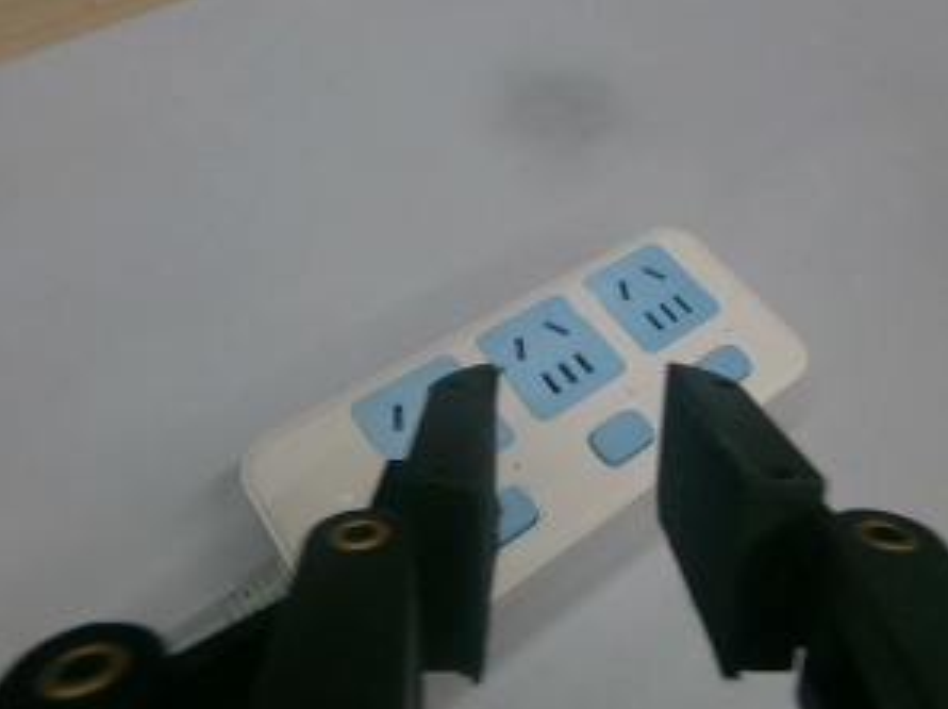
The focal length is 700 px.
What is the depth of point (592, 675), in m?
0.192
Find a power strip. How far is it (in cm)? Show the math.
Location: (646, 298)
Endpoints: (474, 323), (586, 535)
Size in pixels = √((586 − 474)² + (535 − 323)²) = 240 px
Real size ≈ 7.1 cm
Depth = focal length × real size ÷ size in pixels = 700 × 7.1 ÷ 240 = 20.7 cm
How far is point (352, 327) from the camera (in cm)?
24.1
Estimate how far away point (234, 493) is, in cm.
20.7
